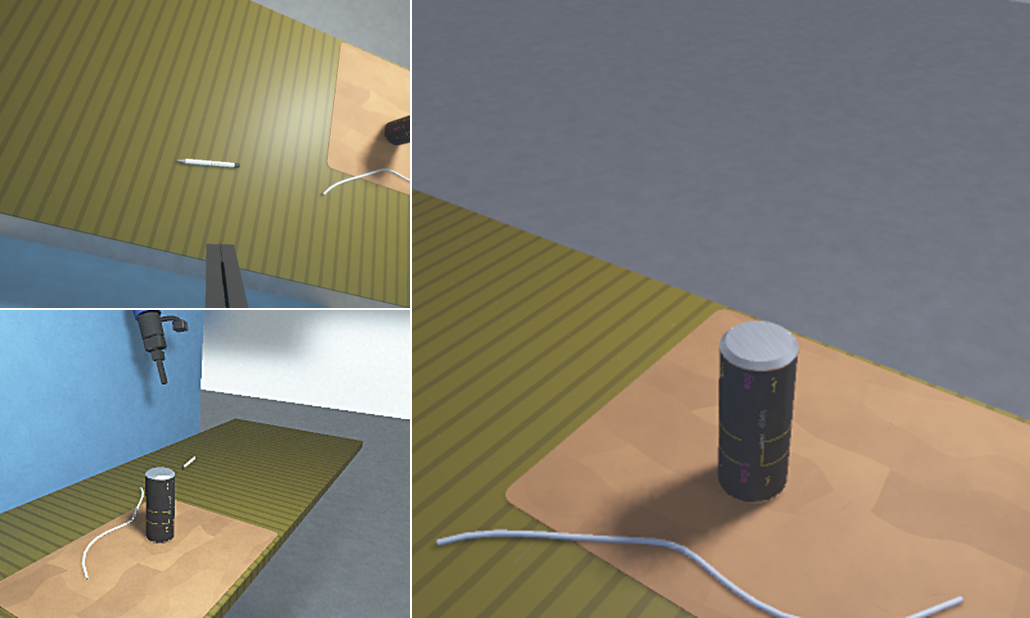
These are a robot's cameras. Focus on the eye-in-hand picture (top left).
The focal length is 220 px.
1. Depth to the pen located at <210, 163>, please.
Relative to the camera, the pen located at <210, 163> sits at a depth of 14.4 inches.
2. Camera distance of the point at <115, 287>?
The estimated depth of the point at <115, 287> from the camera is 23.8 inches.
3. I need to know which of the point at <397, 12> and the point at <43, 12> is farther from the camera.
Of the point at <397, 12> and the point at <43, 12>, the camera is farther from the point at <397, 12>.
